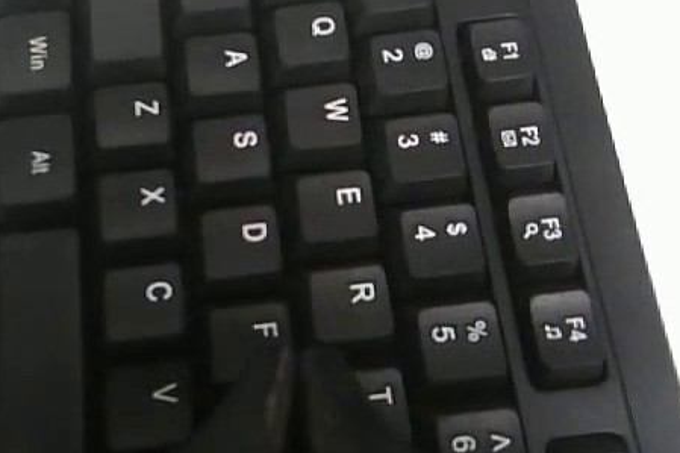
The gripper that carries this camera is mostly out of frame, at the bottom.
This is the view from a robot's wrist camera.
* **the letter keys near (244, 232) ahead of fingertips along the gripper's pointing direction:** 3 cm
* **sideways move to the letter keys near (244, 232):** 1 cm left
